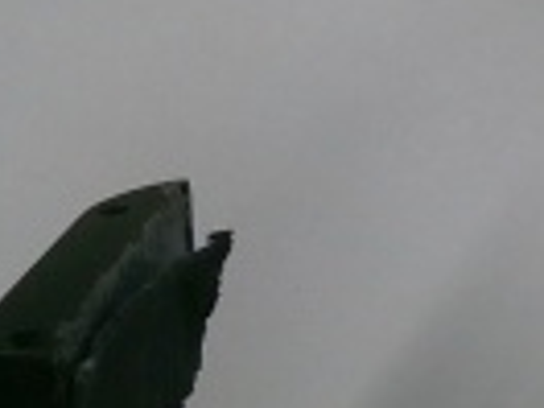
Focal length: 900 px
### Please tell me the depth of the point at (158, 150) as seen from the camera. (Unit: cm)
Roughly 21.6 cm from the viewpoint.

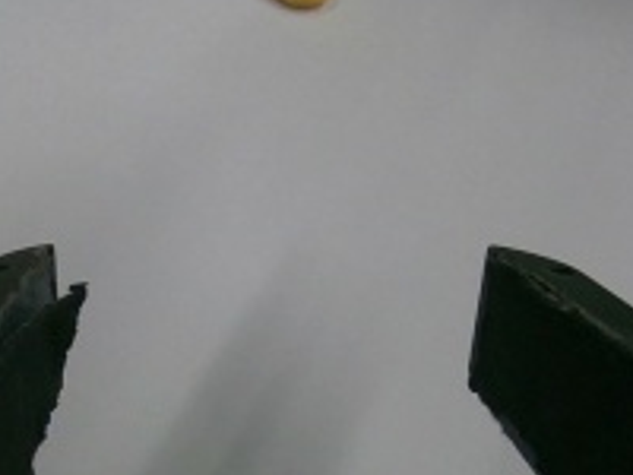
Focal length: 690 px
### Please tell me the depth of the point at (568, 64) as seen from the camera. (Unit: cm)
Roughly 27.7 cm from the viewpoint.

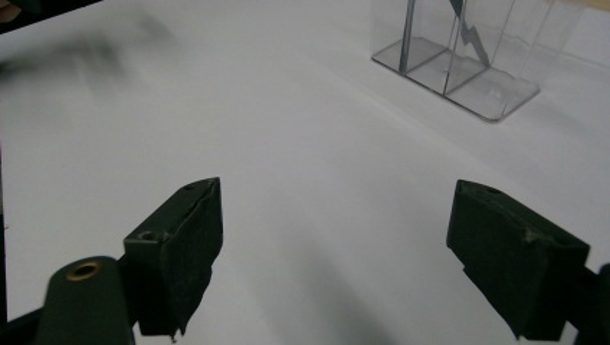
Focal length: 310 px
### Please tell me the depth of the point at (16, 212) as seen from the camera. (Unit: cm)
Roughly 23.0 cm from the viewpoint.

